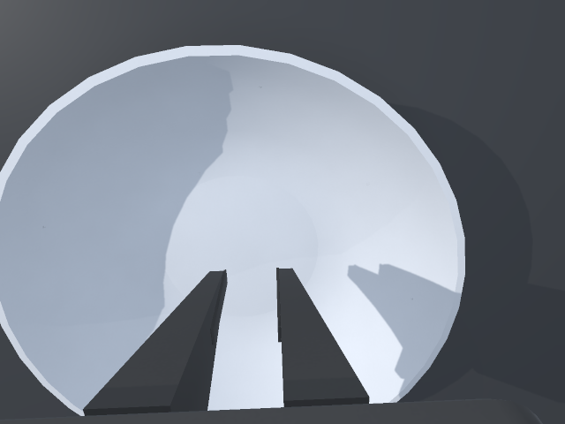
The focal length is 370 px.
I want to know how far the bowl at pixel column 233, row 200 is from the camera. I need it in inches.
7.1in

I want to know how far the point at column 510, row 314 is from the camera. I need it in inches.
8.6in

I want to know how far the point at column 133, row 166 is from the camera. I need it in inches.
6.4in

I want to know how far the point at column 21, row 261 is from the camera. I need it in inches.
6.0in

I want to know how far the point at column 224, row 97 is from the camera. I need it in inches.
5.7in

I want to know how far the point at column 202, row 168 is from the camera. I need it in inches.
6.8in

